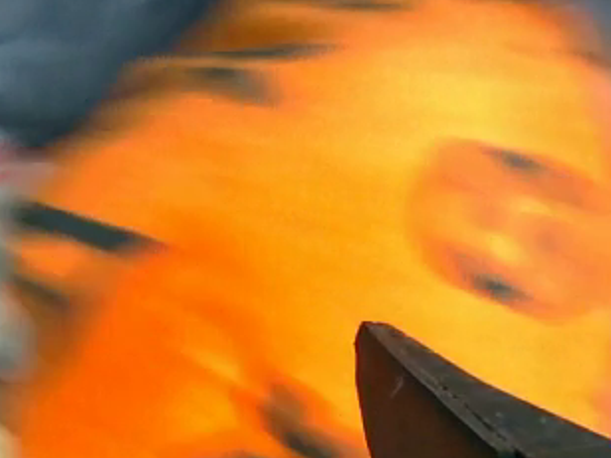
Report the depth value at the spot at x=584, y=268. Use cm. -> 26.4
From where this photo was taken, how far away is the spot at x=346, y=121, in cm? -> 23.2
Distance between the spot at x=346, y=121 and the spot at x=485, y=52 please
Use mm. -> 69
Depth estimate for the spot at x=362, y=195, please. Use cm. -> 22.5
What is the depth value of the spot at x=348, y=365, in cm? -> 21.9
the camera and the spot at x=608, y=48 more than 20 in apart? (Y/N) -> N
